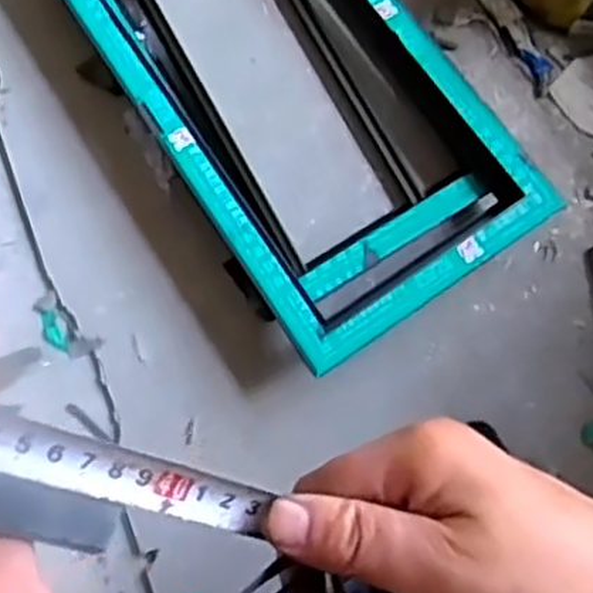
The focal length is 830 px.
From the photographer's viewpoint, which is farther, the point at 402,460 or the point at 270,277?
the point at 270,277

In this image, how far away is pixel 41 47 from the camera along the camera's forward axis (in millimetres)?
1509

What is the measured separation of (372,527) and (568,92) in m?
1.44

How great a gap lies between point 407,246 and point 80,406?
0.61 meters

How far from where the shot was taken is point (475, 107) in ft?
4.56

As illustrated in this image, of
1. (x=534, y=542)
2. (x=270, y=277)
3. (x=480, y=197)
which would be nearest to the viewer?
(x=534, y=542)

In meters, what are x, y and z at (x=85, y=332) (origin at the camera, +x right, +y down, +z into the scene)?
(-0.358, 0.057, 1.431)

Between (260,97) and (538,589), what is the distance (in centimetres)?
132.3

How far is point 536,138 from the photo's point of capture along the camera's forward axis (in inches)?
60.87

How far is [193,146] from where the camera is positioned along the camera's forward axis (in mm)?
1362

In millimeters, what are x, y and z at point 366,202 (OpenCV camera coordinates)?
(125, -172, 1483)

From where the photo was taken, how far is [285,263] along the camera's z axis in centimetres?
138.8

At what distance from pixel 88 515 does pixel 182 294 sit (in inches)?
48.98

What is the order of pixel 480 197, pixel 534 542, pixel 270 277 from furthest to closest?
pixel 480 197 > pixel 270 277 > pixel 534 542

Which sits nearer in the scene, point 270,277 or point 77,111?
point 270,277

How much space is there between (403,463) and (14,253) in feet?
4.22

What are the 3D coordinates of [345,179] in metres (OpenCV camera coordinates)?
(0.088, -0.214, 1.495)

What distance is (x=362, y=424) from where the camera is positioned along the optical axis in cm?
147.8

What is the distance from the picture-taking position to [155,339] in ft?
4.79

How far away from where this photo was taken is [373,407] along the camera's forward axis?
4.840 feet

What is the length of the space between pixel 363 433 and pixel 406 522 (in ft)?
3.97

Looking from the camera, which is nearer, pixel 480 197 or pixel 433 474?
pixel 433 474

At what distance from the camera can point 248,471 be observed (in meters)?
1.47
